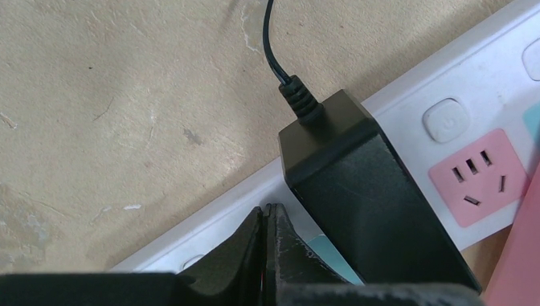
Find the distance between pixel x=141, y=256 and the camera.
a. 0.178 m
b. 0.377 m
a
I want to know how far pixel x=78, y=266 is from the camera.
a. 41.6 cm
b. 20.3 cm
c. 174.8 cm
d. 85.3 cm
b
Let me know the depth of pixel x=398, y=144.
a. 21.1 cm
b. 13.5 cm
b
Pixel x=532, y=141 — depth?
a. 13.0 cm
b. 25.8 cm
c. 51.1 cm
a
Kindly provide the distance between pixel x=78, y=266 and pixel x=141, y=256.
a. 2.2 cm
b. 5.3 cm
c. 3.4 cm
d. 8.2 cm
b
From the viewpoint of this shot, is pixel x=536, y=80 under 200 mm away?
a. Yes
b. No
a
